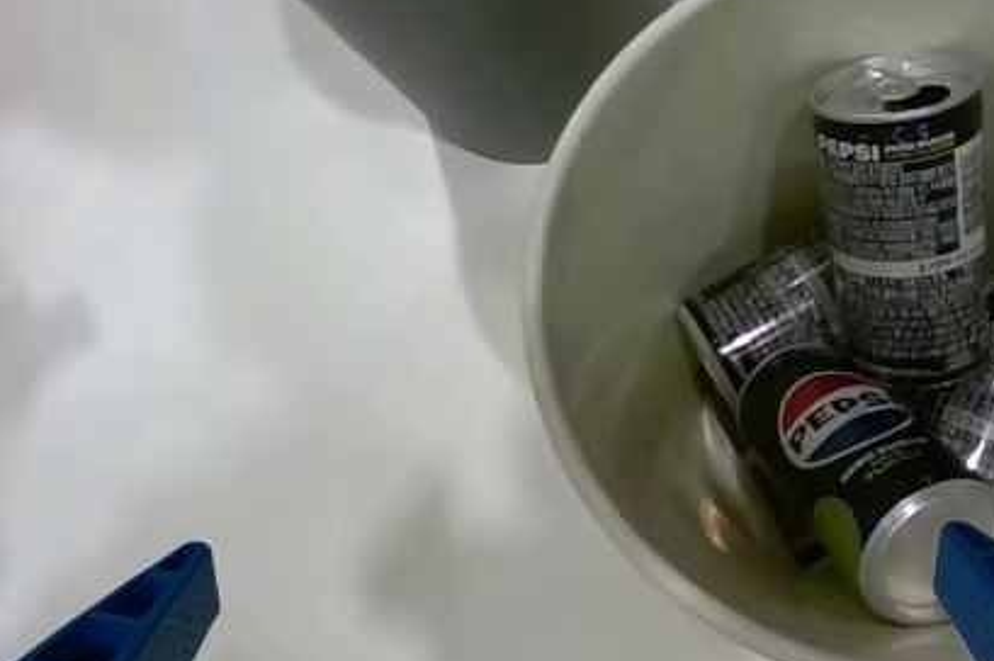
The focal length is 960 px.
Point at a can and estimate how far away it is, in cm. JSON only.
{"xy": [898, 164], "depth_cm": 29.6}
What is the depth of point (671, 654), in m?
0.441
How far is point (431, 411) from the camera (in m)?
0.503
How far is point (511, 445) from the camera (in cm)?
48.8
